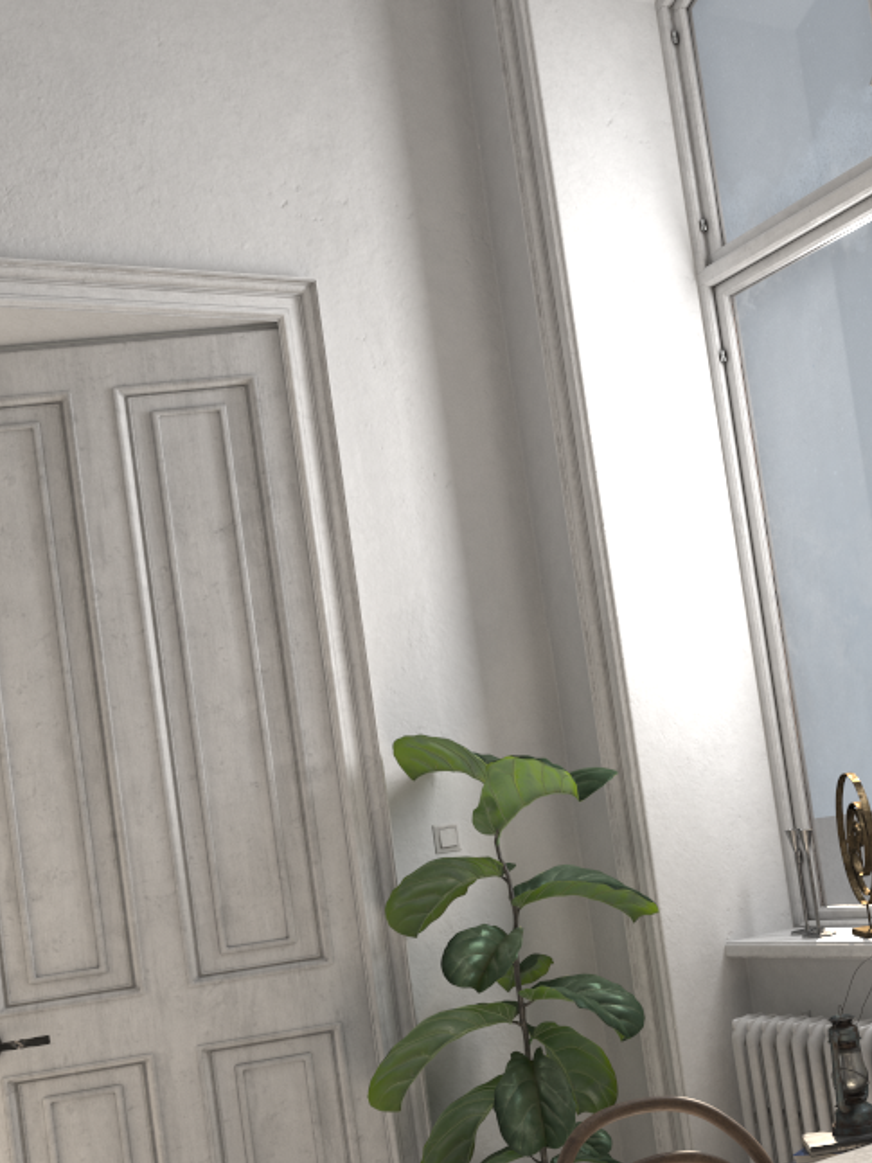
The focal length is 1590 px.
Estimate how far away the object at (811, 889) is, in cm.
430.0
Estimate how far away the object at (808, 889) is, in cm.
442.9
